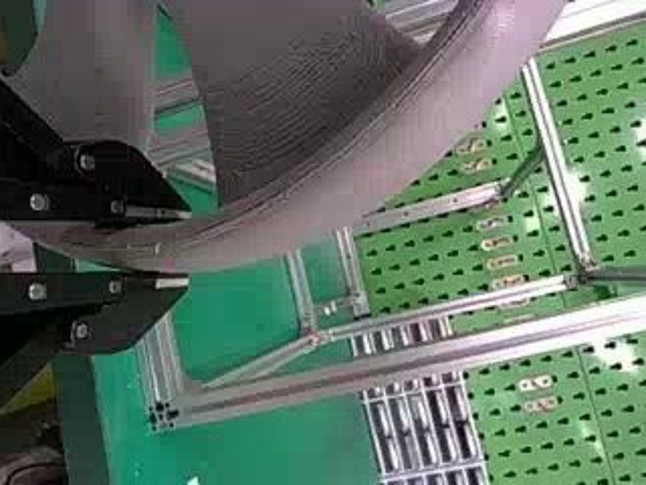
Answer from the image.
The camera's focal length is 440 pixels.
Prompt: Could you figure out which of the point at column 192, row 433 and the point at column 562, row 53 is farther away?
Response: The point at column 562, row 53.

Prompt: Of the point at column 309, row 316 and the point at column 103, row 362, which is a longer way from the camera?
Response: The point at column 309, row 316.

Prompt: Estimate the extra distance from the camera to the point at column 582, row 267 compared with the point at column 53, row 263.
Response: Approximately 28.0cm.

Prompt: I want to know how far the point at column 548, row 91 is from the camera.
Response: Approximately 104.3cm.

